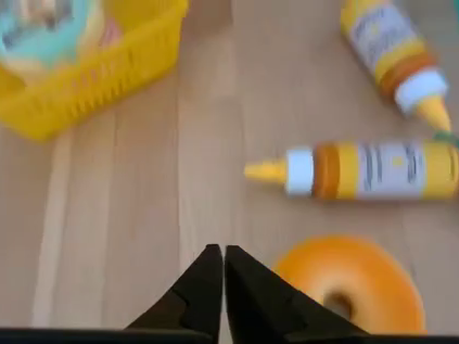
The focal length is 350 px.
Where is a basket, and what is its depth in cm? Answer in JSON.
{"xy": [38, 107], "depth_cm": 23.1}
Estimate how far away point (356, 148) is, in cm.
20.4
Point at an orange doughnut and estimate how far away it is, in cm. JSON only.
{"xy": [338, 267], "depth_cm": 20.3}
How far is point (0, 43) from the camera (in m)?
0.224
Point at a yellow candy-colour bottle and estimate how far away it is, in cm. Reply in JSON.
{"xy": [383, 37], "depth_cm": 23.3}
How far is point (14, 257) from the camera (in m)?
0.234
